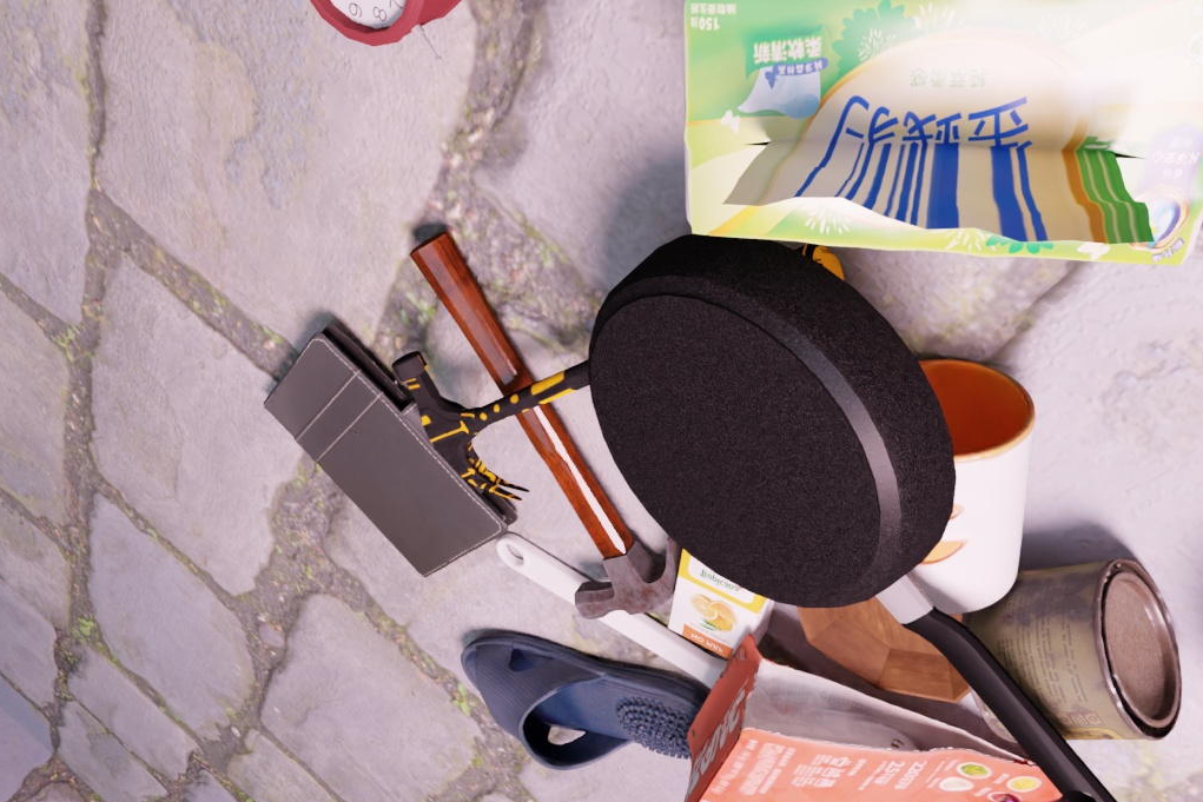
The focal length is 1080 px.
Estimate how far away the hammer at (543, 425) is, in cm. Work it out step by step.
Edges: (447, 232), (628, 611)
Physical size across the view ≈ 28.6 cm
Size in pixels = sqrt((628 - 447)^2 + (611 - 232)^2) = 420 px
Distance from the camera = focal length * physical size / size in pixels = 1080 * 28.6 / 420 = 73.5 cm
